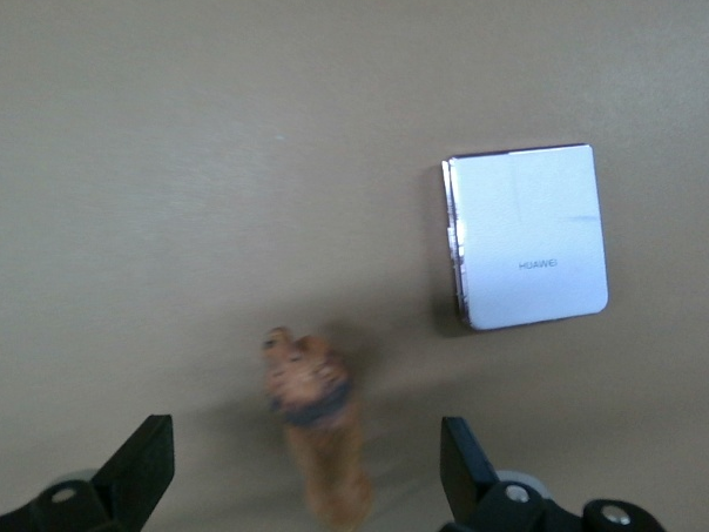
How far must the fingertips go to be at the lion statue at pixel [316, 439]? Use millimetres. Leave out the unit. 28
